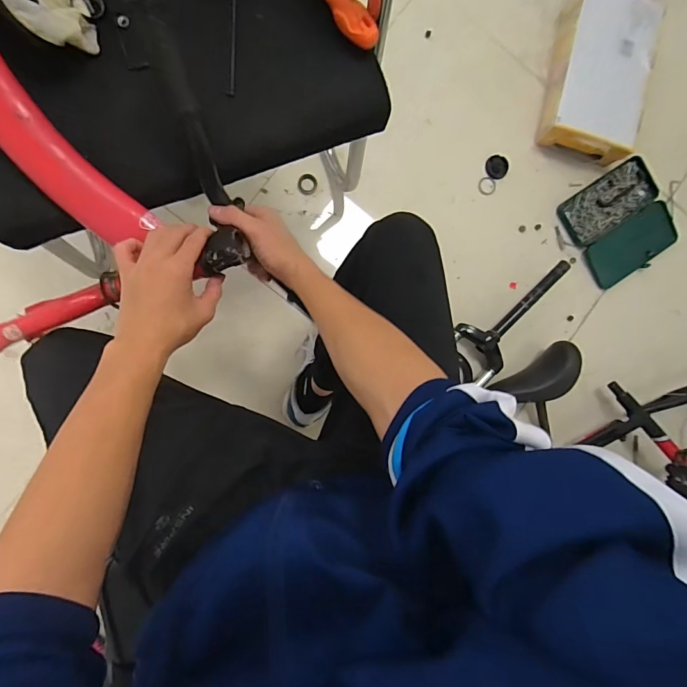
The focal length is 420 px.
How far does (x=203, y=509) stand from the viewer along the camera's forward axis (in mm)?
415

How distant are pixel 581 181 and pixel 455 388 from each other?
96.0 cm

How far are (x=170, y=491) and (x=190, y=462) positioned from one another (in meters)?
0.04

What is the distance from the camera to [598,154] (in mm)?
988

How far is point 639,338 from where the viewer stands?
131.5 centimetres

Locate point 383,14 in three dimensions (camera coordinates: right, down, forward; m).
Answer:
(0.044, -0.366, 0.476)

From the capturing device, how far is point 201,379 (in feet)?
3.23

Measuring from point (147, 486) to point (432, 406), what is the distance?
321 millimetres

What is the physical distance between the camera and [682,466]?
0.84 metres

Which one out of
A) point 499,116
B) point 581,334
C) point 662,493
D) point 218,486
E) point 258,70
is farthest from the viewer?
point 581,334

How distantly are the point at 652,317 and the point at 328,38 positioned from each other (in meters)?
1.27

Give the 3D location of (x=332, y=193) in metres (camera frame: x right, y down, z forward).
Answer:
(-0.025, -0.341, 0.958)

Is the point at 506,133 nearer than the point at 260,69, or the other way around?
the point at 260,69

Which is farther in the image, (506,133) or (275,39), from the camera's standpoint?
(506,133)

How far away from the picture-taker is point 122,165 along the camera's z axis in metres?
0.45

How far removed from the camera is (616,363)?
54.50 inches

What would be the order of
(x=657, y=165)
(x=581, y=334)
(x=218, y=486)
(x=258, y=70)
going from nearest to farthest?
(x=218, y=486)
(x=258, y=70)
(x=657, y=165)
(x=581, y=334)

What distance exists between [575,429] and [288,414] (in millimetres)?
765

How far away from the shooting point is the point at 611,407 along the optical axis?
102.1 cm

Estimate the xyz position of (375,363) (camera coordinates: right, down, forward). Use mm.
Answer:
(27, 18, 366)

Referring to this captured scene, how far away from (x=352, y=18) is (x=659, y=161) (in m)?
1.10

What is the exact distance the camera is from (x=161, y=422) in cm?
49.2
